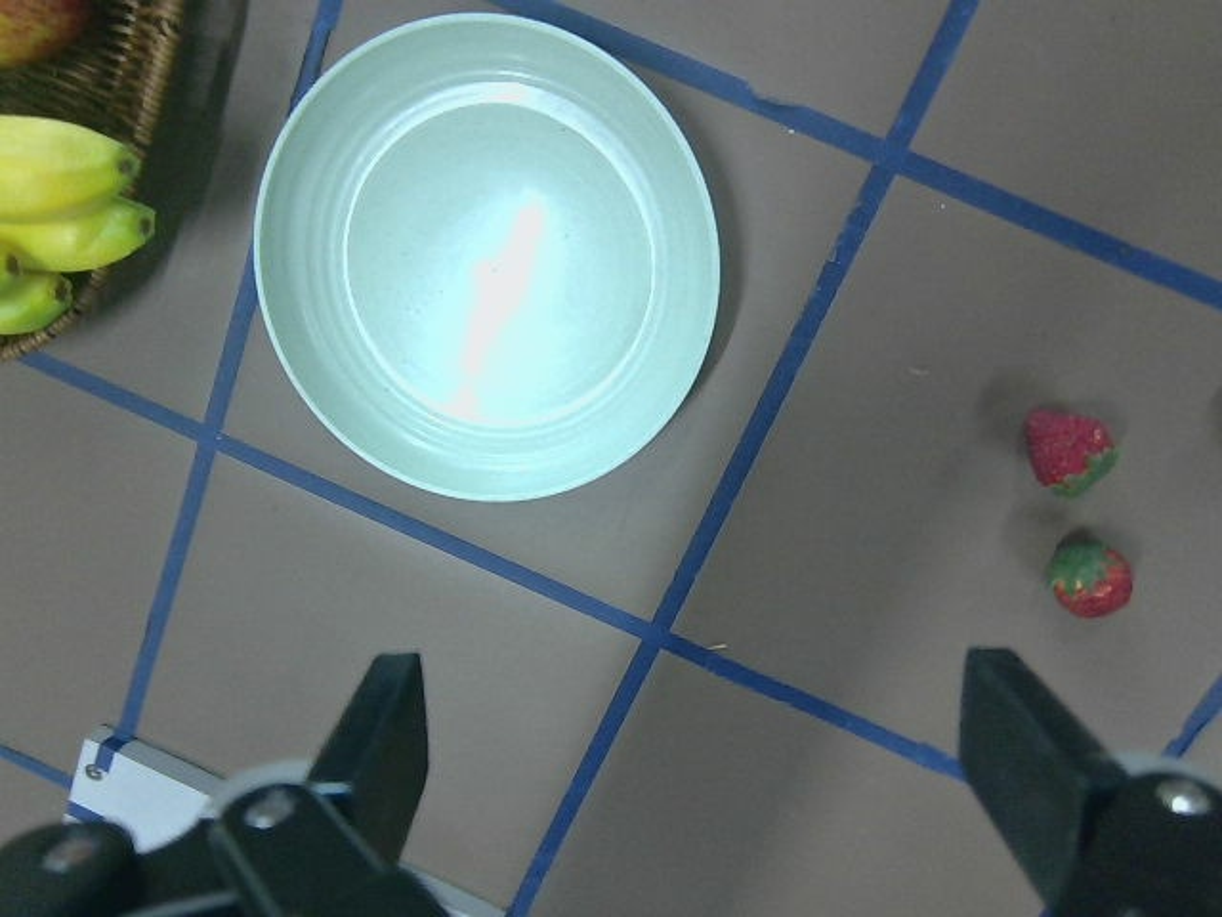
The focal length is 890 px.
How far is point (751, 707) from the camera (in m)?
0.431
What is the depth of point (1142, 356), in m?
0.363
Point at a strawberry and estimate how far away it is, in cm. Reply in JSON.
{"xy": [1072, 447], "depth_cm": 35.1}
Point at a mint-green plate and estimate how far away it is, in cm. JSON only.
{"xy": [485, 230], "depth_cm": 37.9}
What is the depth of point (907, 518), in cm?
39.5
